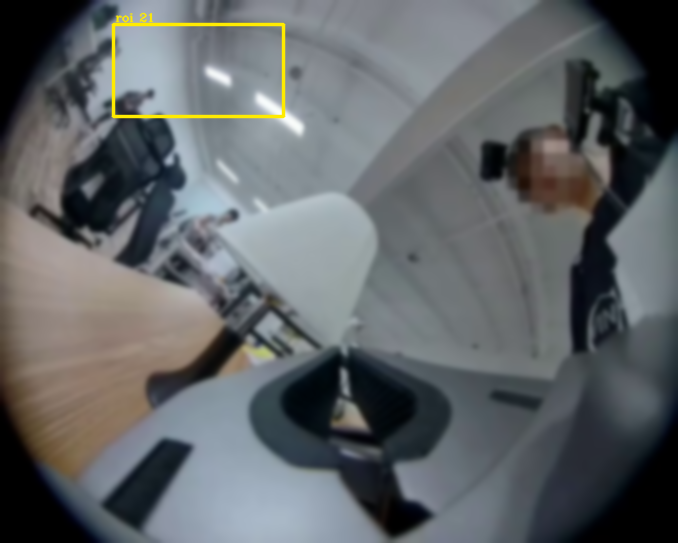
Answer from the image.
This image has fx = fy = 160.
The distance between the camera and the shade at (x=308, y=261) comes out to 14 cm.
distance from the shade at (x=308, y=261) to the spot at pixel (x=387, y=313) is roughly 637 cm
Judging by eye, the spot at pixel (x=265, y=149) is 355 cm from the camera.
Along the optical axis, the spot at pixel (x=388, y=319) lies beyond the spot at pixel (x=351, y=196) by 477 cm.
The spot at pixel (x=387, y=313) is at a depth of 601 cm.
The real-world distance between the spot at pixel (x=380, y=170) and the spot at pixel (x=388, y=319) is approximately 607 cm.
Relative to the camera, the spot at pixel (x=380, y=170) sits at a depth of 112 cm.
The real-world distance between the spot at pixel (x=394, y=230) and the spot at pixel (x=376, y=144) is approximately 168 cm.
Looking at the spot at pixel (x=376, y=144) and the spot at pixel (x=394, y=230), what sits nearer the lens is the spot at pixel (x=376, y=144).
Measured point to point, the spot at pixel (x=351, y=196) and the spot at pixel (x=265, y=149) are 400 cm apart.
